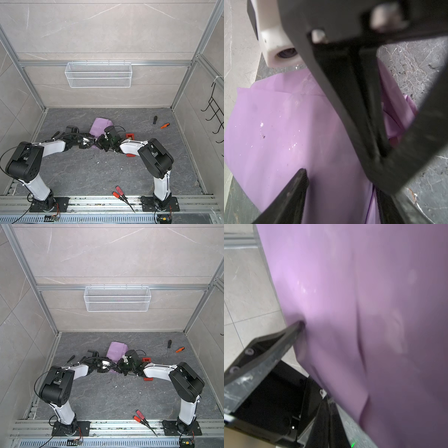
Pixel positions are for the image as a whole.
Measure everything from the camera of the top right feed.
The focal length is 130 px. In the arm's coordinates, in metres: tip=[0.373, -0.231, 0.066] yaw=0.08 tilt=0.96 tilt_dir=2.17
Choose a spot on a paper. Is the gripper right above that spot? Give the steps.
Paper: pixel (270, 126)
Spot straight below the gripper: (340, 178)
Gap right in the image ≈ -0.077 m
Gap up in the image ≈ 0.043 m
Image right, in the arm's axes = (cos(yaw), sin(yaw)) = (cos(0.08), sin(0.08)) = (0.997, 0.080)
Image up, in the arm's axes = (-sin(yaw), cos(yaw)) = (-0.080, 0.997)
Move = gap right * image right + gap up * image up = -0.077 * (0.997, 0.080) + 0.043 * (-0.080, 0.997) = (-0.080, 0.037) m
New position = tip + move = (0.373, -0.231) + (-0.080, 0.037) = (0.293, -0.194) m
Length of the move = sqrt((-0.080)^2 + 0.037^2) = 0.088 m
Lined up (within 0.02 m)? 0.088 >= 0.02, so no
